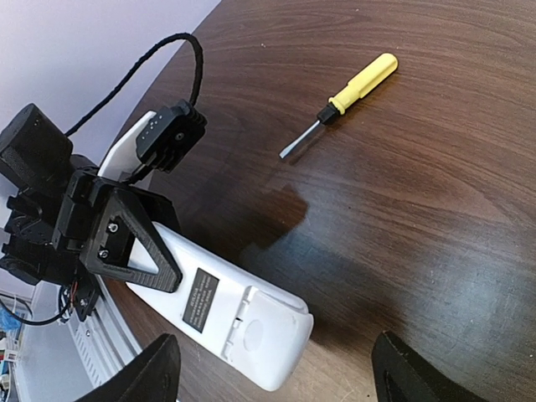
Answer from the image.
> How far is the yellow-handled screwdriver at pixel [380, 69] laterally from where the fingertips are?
right 9.8 centimeters
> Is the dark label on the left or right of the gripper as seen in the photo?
left
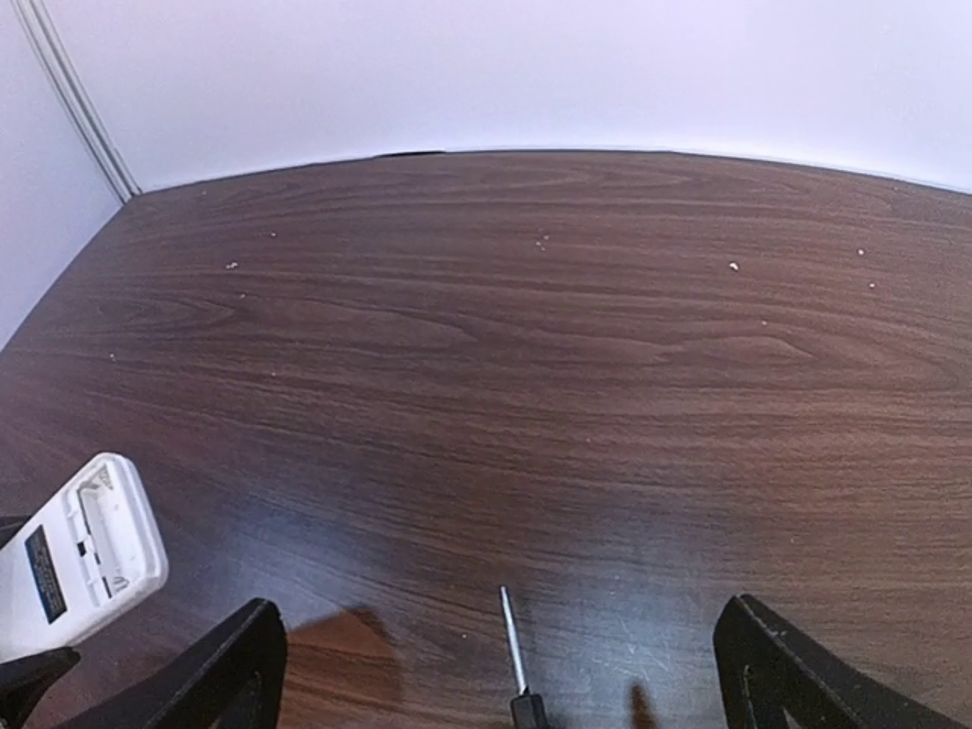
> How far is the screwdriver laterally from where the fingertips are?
right 1.2 centimeters
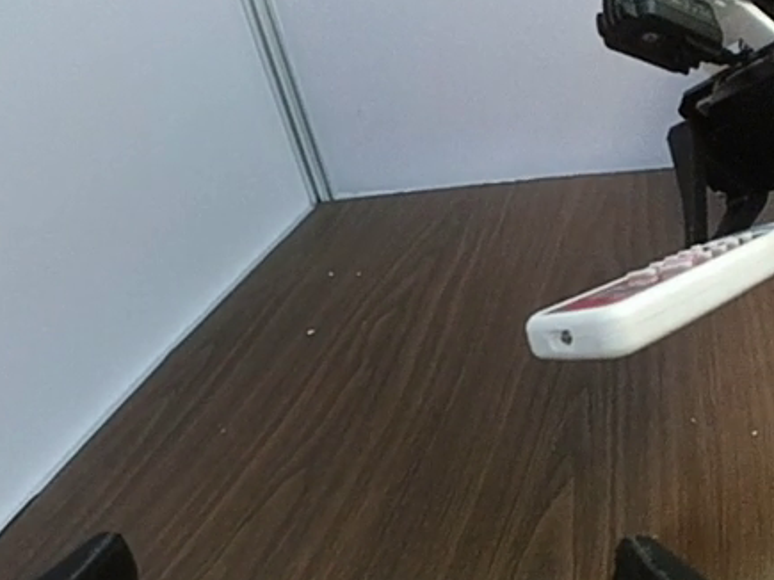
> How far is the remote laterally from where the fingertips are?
right 8.1 centimeters
